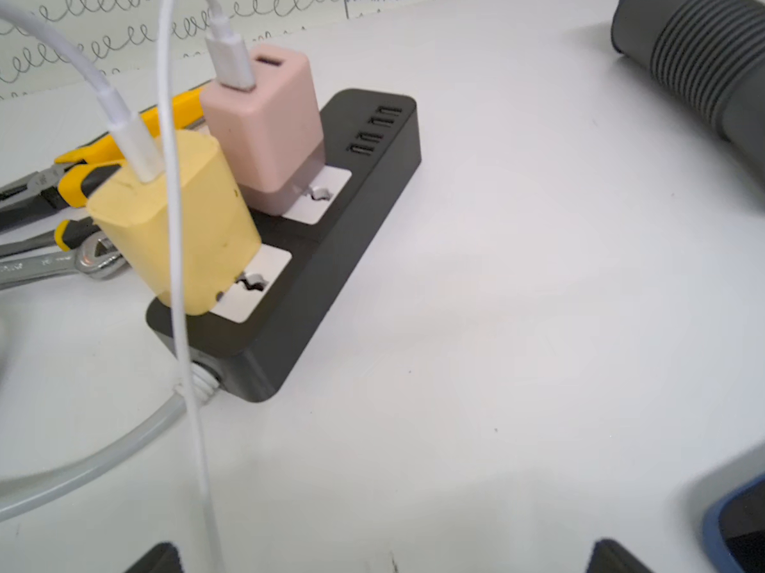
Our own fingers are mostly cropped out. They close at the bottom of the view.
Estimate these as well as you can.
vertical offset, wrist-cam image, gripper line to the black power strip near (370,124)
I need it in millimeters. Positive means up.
73
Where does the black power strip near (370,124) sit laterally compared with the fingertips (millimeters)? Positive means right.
-8
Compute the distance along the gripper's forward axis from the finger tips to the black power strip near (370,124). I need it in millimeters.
168
